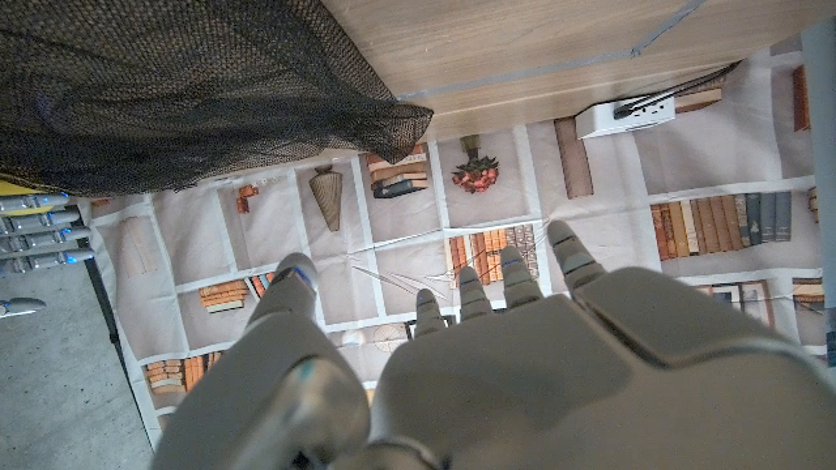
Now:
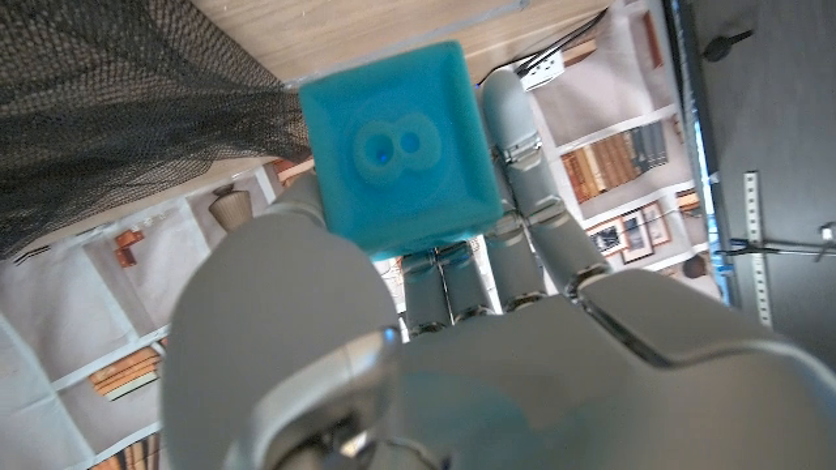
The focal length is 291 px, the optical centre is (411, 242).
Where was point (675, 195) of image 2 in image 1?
[792, 280]
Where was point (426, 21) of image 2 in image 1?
[530, 60]
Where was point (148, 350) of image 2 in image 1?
[241, 282]
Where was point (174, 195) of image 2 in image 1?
[287, 165]
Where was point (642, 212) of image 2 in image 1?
[740, 288]
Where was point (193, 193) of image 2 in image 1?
[301, 167]
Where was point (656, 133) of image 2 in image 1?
[781, 205]
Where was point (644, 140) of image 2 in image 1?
[763, 209]
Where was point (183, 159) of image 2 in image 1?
[306, 143]
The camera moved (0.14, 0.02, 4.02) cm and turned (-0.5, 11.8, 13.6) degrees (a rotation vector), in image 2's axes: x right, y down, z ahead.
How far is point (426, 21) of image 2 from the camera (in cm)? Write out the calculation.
In image 1: (530, 60)
Lens distortion: small, but non-square pixels can throw off triangulation
Depth by eye ≈ 29.1 cm
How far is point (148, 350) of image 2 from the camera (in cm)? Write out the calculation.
In image 1: (241, 282)
Lens distortion: small, but non-square pixels can throw off triangulation
Depth by eye ≈ 56.8 cm
